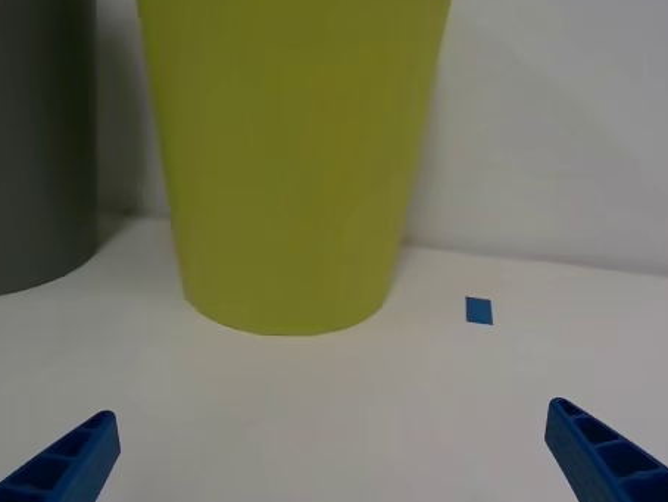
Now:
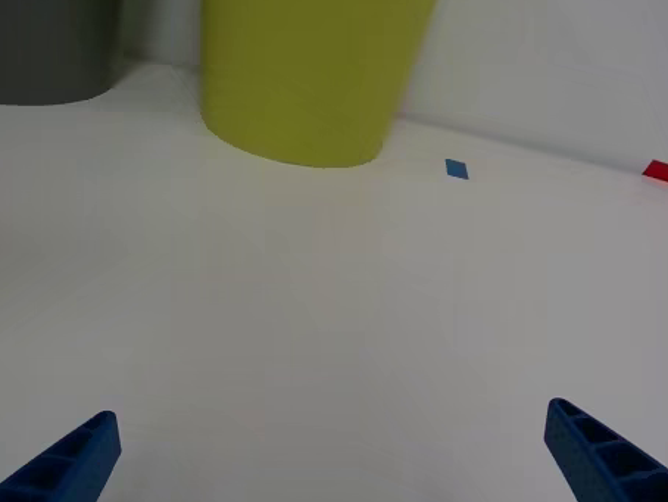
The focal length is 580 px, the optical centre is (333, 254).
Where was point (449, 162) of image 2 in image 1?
[469, 301]
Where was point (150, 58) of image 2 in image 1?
[145, 212]
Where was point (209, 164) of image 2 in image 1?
[179, 349]
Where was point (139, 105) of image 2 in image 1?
[117, 277]
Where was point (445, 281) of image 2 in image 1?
[450, 499]
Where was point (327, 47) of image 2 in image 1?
[294, 208]
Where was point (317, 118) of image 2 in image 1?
[297, 282]
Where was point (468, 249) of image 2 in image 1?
[486, 436]
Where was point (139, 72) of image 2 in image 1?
[129, 232]
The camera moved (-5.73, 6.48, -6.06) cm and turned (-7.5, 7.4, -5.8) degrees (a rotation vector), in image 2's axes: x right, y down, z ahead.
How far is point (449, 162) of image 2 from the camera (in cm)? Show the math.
In image 1: (469, 301)
Lens distortion: small
Corrected for the turn = (469, 301) rotated by (7.5, -7.4, 5.8) degrees = (390, 234)
Disparity in y = 234 - 162 = 72 px
Pixels from centre = 234 - 254 = -20 px
Depth = (focal length * move down - pixels from centre * move ahead) / disparity = (580 * 6.48 - (-20) * (-6.06)) / 72 = (3758.4 - 121.2) / 72 = 3637.2 / 72 = 50.5 cm
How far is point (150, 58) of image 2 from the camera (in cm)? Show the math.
In image 1: (145, 212)
Lens distortion: small
Corrected for the turn = (145, 212) rotated by (7.5, -7.4, 5.8) degrees = (63, 106)
Disparity in x = 63 - 150 = -87 px
Pixels from centre = 63 - 333 = -270 px
Depth = (focal length * move right - pixels from centre * move ahead) / disparity = (580 * (-5.73) - (-270) * (-6.06)) / (-87) = (-3323.4 - 1636.2) / (-87) = -4959.6 / (-87) = 57.0 cm
